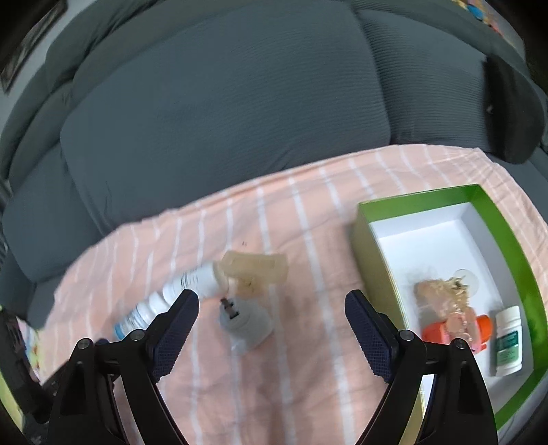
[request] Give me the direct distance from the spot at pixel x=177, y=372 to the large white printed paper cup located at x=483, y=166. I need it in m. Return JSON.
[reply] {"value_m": null}
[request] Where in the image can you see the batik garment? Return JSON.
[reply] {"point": null}
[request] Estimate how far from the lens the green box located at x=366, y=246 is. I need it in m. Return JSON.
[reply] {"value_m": 0.179}
